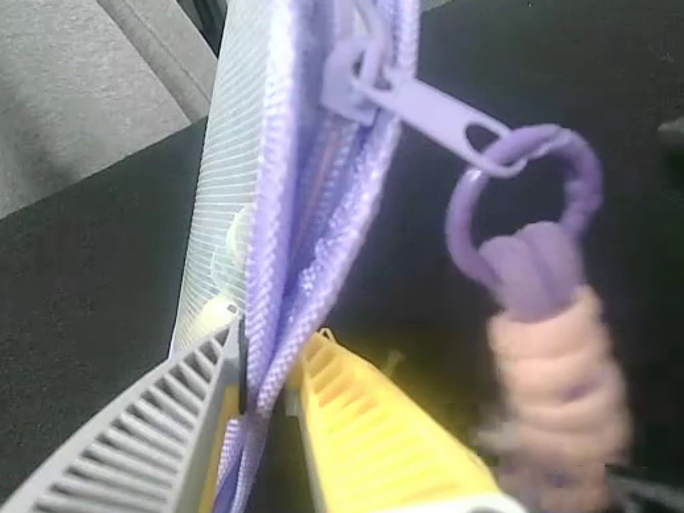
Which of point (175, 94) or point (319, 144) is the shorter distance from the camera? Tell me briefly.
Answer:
Point (319, 144), I think.
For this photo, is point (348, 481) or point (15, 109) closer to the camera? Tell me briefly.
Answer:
Point (348, 481), by the look of it.
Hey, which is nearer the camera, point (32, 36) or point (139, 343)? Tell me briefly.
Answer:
Closer: point (139, 343)
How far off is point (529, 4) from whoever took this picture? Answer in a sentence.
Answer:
Its depth is about 34.5 cm.
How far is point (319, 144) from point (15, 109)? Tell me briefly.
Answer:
45.3 cm
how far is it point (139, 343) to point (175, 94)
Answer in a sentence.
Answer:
That's roughly 31.4 cm.
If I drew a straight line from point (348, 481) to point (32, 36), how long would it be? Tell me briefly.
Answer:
Looks like 47.6 cm.
